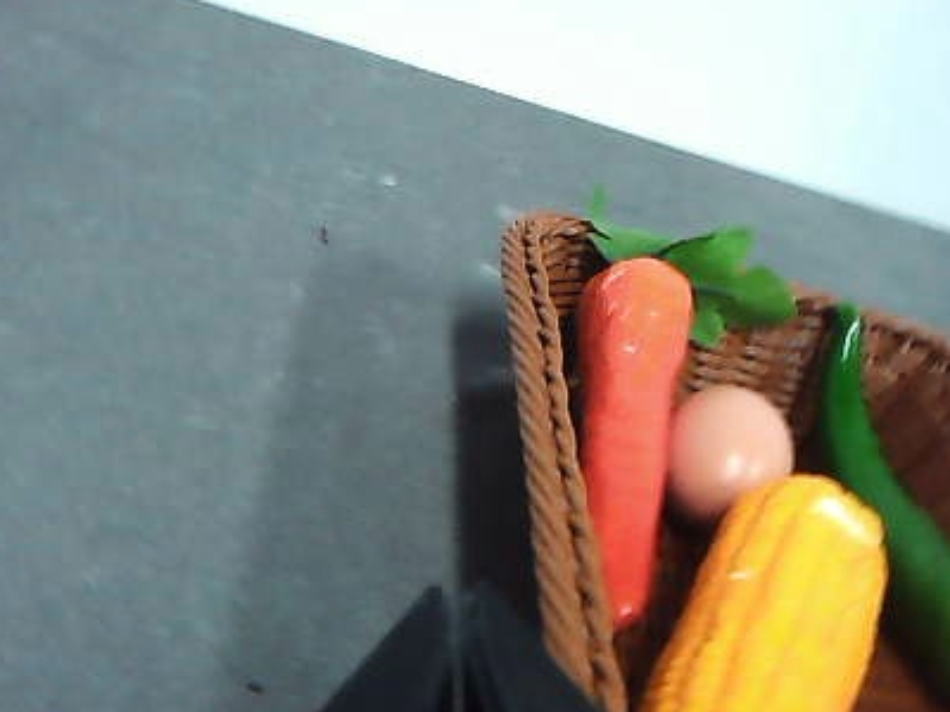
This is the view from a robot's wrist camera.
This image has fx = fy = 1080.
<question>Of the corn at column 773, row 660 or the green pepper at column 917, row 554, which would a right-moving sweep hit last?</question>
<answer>the green pepper</answer>
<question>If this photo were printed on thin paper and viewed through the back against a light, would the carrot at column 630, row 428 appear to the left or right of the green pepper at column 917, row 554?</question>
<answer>right</answer>
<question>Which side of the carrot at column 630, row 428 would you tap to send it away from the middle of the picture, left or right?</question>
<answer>left</answer>
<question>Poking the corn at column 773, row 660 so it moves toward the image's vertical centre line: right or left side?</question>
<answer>right</answer>
